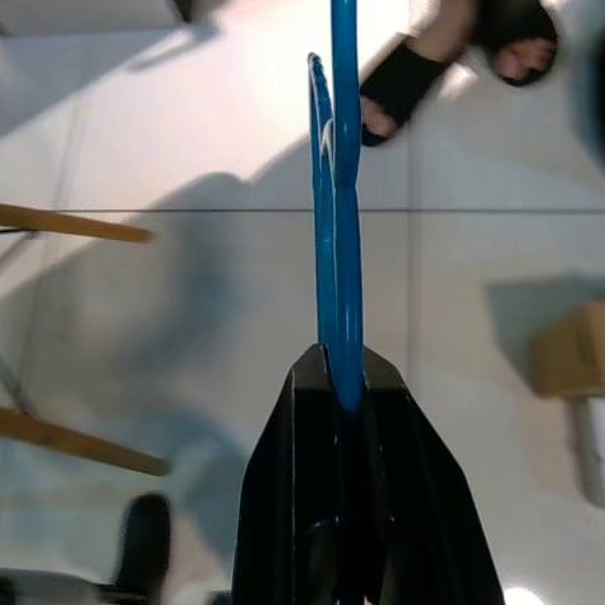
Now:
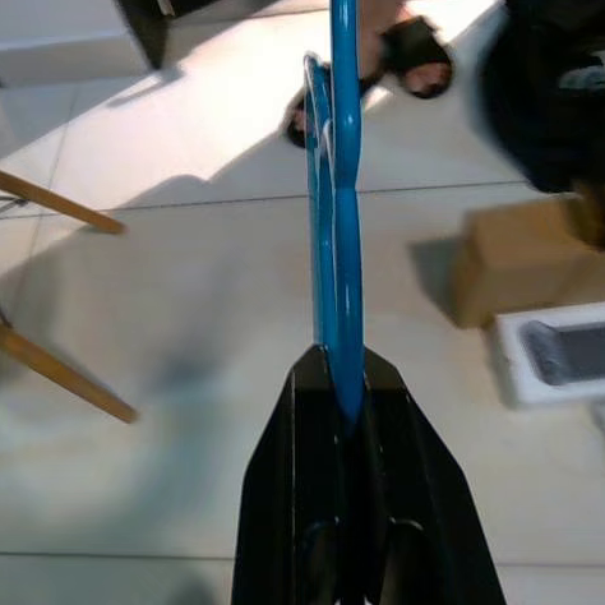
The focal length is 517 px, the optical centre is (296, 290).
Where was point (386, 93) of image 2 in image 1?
[469, 76]
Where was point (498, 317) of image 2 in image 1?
[592, 401]
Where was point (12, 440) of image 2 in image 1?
[30, 487]
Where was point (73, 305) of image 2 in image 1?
[92, 335]
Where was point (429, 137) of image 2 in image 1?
[519, 141]
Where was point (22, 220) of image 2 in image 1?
hidden
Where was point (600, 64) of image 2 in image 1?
out of view
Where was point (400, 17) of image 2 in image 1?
out of view
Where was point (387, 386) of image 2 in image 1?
on the gripper
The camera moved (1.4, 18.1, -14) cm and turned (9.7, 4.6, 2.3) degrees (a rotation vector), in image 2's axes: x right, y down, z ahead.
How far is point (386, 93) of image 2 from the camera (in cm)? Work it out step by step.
Match in image 1: (469, 76)
Lens distortion: small
With the camera's turn undone = (469, 76) rotated by (-9.7, -4.6, -2.3) degrees = (410, 171)
Parallax in y = 171 - 93 = 78 px
Pixels from centre = 171 - 290 = -119 px
Depth = (focal length * move down - pixels from centre * move ahead) / parallax = (517 * 18.1 - (-119) * (-14)) / 78 = (9357.7 - 1666) / 78 = 7691.7 / 78 = 98.6 cm
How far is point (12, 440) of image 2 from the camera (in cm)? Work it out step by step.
Match in image 1: (30, 487)
Lens distortion: small
With the camera's turn undone = (30, 487) rotated by (-9.7, -4.6, -2.3) degrees = (-41, 622)
Parallax in y = 622 - 440 = 182 px
Pixels from centre = 622 - 290 = 332 px
Depth = (focal length * move down - pixels from centre * move ahead) / parallax = (517 * 18.1 - 332 * (-14)) / 182 = (9357.7 - (-4648)) / 182 = 14005.7 / 182 = 77.0 cm
